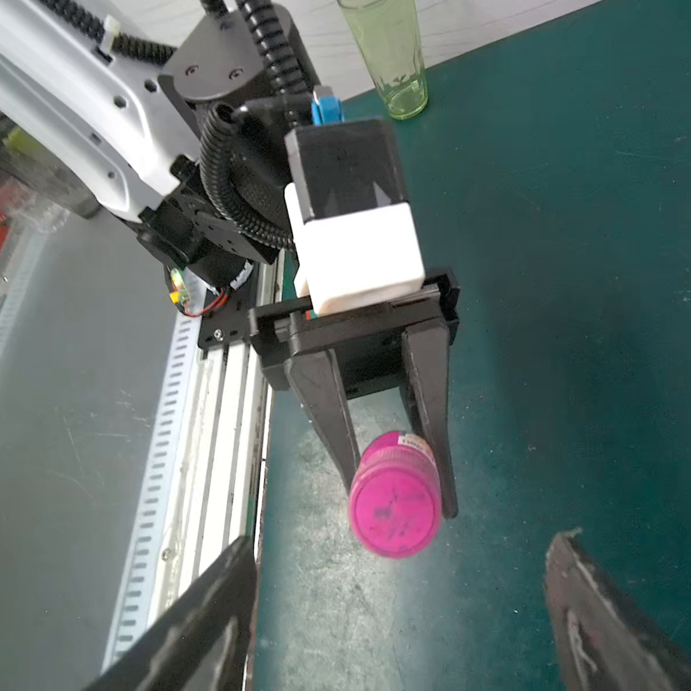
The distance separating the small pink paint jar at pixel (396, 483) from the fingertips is 40 millimetres.
